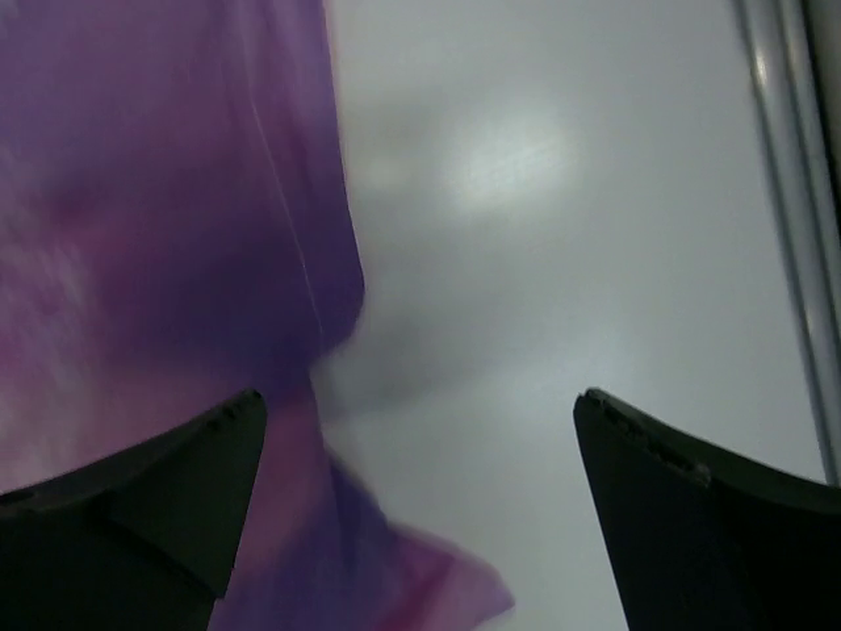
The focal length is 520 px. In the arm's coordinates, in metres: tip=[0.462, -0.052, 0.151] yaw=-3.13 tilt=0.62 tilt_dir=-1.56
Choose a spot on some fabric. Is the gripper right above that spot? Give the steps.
Fabric: at (158, 237)
Going straight down, the gripper lands at: (422, 297)
Gap right in the picture ≈ -0.142 m
Gap up in the picture ≈ 0.039 m
Picture right, in the arm's axes = (cos(yaw), sin(yaw)) = (cos(-3.13), sin(-3.13)) = (-1.000, -0.012)
Picture up, in the arm's axes = (-sin(yaw), cos(yaw)) = (0.012, -1.000)
Move = gap right × picture right + gap up × picture up = -0.142 × (-1.000, -0.012) + 0.039 × (0.012, -1.000) = (0.142, -0.037) m
New position = tip + move = (0.462, -0.052) + (0.142, -0.037) = (0.604, -0.089) m
Distance to move = √(0.142² + (-0.037)²) = 0.147 m
Lined up (within 0.02 m)? 0.147 ≥ 0.02, so no
